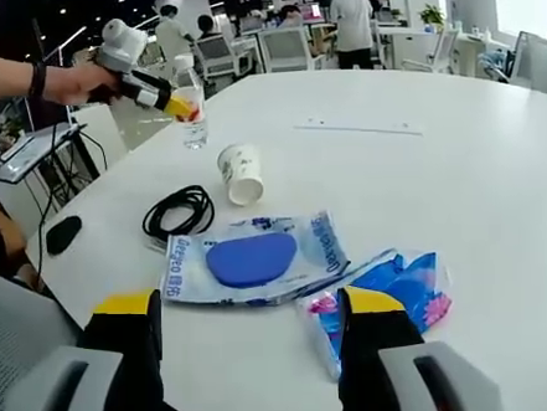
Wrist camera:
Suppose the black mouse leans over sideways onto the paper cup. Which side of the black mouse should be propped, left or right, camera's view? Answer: right
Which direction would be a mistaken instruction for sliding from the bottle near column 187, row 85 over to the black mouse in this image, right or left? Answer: right
